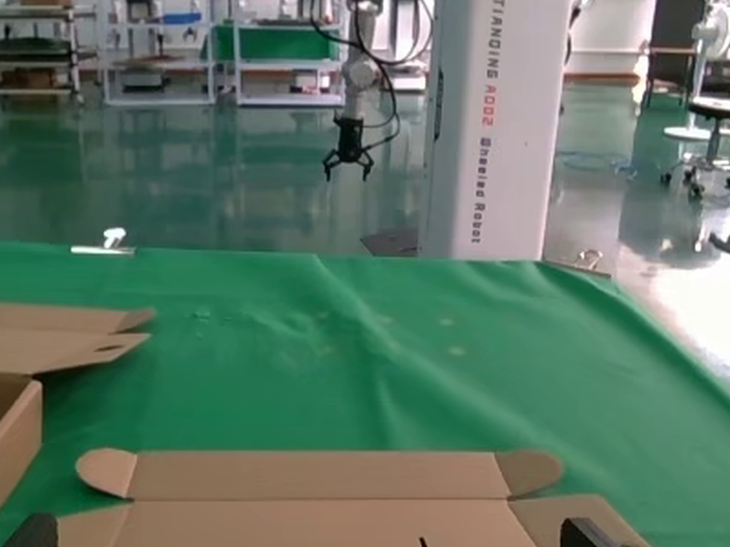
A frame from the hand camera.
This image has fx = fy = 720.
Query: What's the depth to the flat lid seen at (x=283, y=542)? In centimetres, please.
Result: 40.7 cm
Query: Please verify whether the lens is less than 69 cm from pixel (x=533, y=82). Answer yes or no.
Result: no
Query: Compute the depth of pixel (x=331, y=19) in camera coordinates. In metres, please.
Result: 4.898 m
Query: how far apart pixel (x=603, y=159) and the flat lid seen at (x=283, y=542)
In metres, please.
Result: 4.147 m
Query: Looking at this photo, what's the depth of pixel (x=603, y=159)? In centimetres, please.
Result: 422.6 cm
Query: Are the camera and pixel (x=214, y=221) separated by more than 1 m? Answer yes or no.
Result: yes
